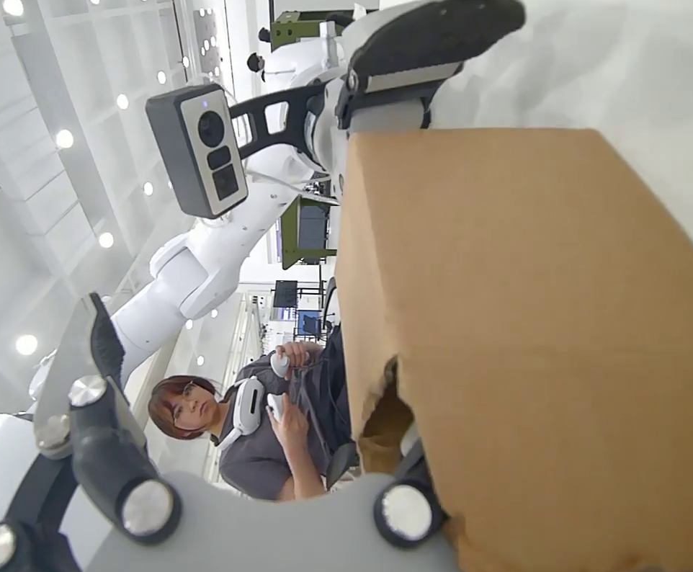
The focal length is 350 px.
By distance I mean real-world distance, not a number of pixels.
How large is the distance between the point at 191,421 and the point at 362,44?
1125 mm

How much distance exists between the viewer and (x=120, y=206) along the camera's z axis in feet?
16.112

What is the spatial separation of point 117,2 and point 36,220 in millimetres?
3570

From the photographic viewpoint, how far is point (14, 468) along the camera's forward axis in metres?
0.323

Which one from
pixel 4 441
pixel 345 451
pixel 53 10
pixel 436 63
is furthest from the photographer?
pixel 53 10

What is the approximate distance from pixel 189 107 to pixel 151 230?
6.697m

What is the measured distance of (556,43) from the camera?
0.125m

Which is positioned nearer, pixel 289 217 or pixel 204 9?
pixel 289 217

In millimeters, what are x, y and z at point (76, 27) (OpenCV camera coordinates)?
(-3574, -3479, 3688)

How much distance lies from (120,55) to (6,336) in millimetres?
4414

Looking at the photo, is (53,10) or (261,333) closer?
(53,10)

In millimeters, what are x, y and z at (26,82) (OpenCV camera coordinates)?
(-3904, -2508, 3322)

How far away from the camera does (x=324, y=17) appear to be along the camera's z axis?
70.2cm

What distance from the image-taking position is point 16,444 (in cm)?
34.9

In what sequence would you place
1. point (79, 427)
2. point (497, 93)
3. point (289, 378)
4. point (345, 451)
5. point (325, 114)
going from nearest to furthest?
point (79, 427), point (497, 93), point (325, 114), point (345, 451), point (289, 378)

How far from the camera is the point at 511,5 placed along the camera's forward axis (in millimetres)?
102

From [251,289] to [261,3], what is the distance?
4835mm

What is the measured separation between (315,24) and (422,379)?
849 millimetres

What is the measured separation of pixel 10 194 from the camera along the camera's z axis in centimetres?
341.4

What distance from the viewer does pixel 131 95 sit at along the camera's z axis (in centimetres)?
485.3

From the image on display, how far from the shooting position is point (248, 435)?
3.194 ft

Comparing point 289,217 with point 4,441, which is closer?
point 4,441

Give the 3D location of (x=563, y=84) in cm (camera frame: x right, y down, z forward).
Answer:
(7.8, -7.2, 12.4)
